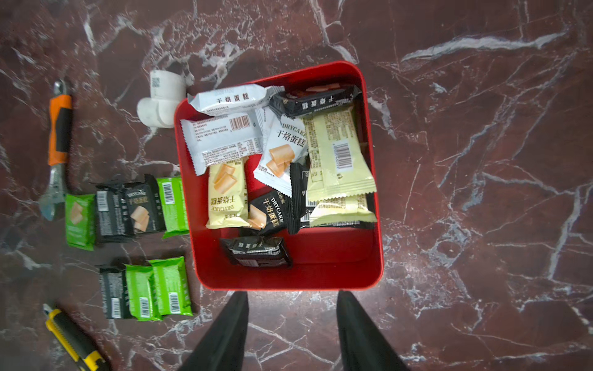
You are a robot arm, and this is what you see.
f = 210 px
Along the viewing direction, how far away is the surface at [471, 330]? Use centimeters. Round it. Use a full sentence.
Looking through the camera, the surface at [471, 330] is about 22 centimeters away.
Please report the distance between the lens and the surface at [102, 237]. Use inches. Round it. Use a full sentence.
The z-distance from the camera to the surface at [102, 237] is 13 inches.
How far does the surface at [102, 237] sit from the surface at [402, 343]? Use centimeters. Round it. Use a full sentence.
As the crow flies, the surface at [402, 343] to the surface at [102, 237] is 44 centimeters.
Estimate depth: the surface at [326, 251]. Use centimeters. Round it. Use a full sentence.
Seen from the camera, the surface at [326, 251] lies at a depth of 24 centimeters.
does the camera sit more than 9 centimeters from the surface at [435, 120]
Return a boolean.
True
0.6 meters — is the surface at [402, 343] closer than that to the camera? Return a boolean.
True
